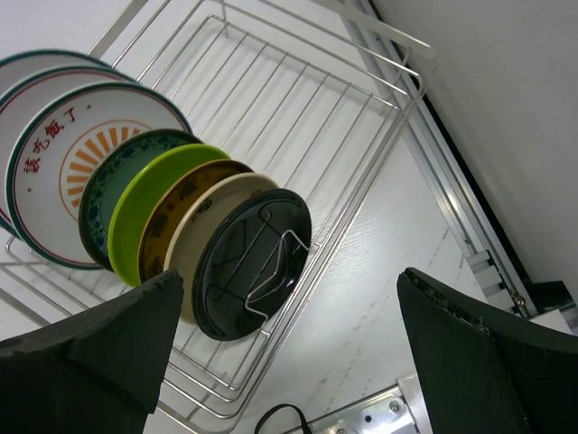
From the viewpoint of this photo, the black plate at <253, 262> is 368 millimeters away.
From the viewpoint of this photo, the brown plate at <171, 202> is 283 millimeters away.
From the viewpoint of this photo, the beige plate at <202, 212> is 287 millimeters away.
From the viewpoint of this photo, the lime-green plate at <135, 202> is 275 millimeters away.
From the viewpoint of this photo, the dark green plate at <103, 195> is 296 millimeters away.
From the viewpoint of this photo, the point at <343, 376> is 370 millimeters away.
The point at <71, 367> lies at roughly 74 millimeters from the camera.
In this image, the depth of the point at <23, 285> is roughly 394 millimeters.
